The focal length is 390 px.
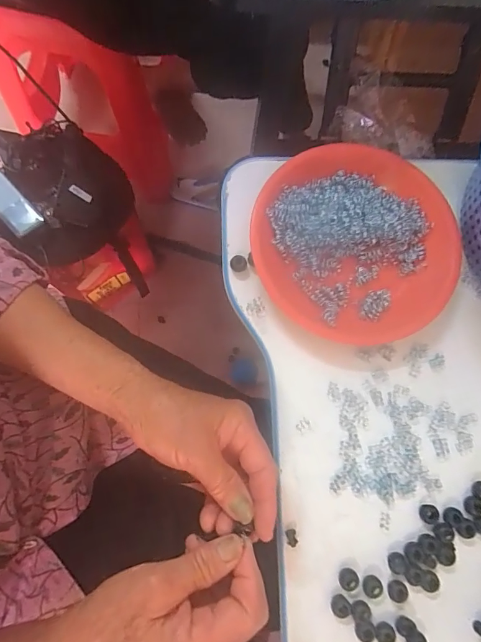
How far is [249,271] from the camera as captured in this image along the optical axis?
0.379m

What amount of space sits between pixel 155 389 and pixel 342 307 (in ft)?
0.620

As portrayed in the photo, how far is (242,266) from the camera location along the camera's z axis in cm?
37.6

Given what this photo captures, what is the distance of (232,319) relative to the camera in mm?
1039

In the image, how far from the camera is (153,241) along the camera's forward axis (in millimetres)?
992

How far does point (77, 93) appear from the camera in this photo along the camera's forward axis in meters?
1.130

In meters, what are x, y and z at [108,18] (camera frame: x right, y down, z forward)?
(-0.195, -0.447, 0.584)

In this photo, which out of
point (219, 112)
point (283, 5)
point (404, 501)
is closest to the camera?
point (404, 501)

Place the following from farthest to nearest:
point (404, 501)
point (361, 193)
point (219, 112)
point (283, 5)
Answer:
point (219, 112) → point (283, 5) → point (361, 193) → point (404, 501)

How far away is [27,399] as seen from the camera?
361 millimetres

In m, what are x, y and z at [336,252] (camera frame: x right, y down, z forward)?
(0.092, -0.065, 0.379)

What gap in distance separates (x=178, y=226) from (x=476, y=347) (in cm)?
84.0

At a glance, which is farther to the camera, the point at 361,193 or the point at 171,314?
the point at 171,314

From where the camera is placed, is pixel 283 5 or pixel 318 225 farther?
pixel 283 5

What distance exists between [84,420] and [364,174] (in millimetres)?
364

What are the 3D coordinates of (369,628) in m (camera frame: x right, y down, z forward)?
(0.102, 0.242, 0.311)

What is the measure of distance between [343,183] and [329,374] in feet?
0.609

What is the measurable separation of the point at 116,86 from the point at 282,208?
2.143 ft

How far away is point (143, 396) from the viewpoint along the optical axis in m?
0.290

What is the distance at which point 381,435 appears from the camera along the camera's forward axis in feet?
1.156

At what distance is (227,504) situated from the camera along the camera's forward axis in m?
0.280

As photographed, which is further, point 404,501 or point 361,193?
point 361,193

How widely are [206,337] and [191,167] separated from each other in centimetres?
49.1
